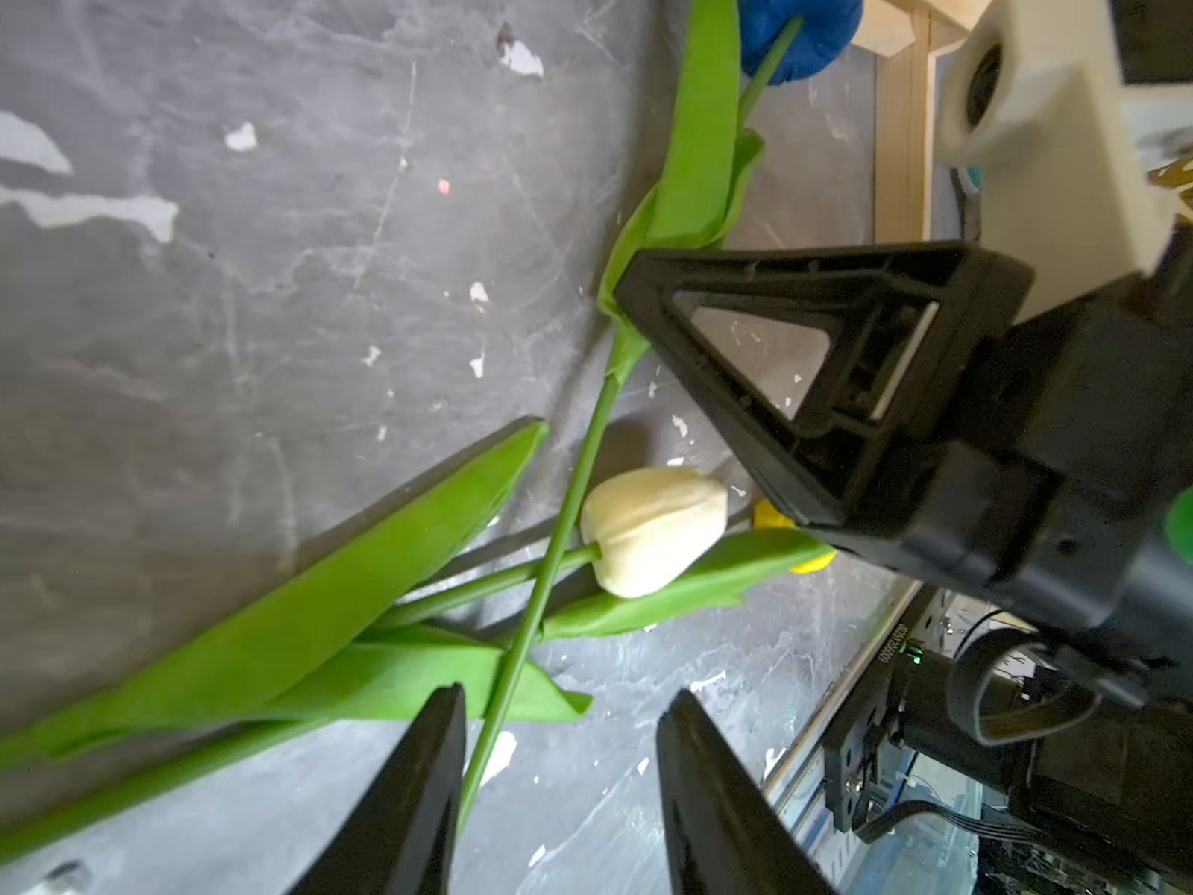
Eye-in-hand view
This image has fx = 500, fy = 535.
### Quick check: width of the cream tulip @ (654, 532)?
0.043 m

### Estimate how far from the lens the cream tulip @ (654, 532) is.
0.145 m

